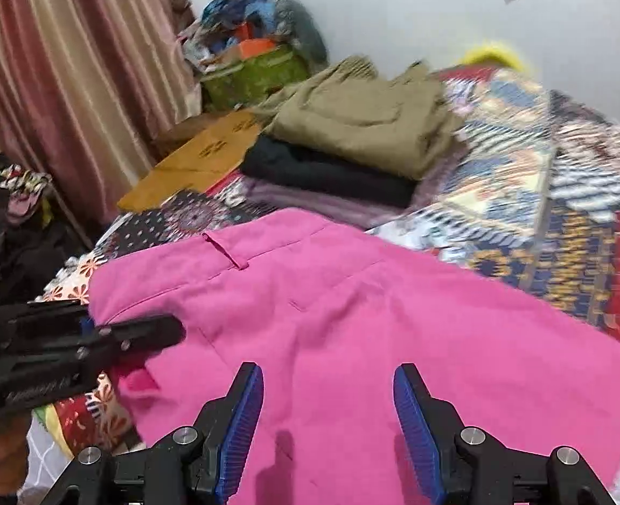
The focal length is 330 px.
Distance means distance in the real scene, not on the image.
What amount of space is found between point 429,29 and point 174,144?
1225mm

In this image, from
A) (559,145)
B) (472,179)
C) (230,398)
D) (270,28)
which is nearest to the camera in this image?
(230,398)

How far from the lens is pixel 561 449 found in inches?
2.14

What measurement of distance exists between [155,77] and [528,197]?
181.8cm

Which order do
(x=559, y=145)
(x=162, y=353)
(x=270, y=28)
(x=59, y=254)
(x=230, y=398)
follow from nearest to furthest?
(x=230, y=398), (x=162, y=353), (x=559, y=145), (x=59, y=254), (x=270, y=28)

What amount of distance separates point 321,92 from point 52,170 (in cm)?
150.8

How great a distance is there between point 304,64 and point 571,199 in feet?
5.680

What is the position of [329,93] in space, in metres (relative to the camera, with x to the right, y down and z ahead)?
(0.024, -0.210, 0.403)

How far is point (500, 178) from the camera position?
31.6 centimetres

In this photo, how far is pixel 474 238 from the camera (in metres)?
0.300

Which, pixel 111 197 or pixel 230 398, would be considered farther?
pixel 111 197

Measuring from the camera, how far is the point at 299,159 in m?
0.398

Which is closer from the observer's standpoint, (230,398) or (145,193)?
(230,398)

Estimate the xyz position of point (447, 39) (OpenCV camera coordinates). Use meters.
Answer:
(0.594, -0.988, 1.192)

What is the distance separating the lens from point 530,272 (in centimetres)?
24.9

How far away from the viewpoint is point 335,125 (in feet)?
1.202

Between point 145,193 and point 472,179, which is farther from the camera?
point 145,193

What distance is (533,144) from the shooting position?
0.374m

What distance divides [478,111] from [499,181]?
32.5 centimetres

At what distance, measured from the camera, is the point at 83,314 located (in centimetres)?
17.4

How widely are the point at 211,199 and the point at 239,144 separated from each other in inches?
17.08

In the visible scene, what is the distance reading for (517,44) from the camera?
1.007m

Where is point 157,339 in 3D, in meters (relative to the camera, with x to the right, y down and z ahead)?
(-0.081, 0.043, 0.158)
